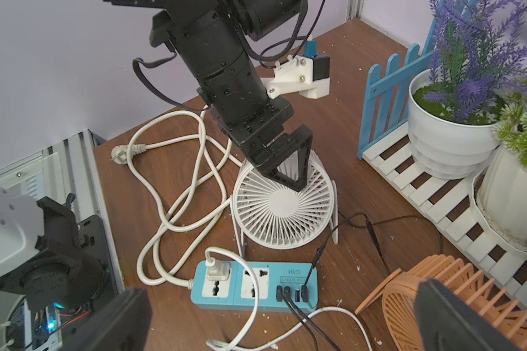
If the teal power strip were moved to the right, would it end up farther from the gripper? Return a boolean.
false
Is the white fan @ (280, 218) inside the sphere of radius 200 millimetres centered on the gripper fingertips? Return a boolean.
false
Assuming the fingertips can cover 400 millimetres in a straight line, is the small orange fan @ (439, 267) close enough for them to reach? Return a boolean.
true
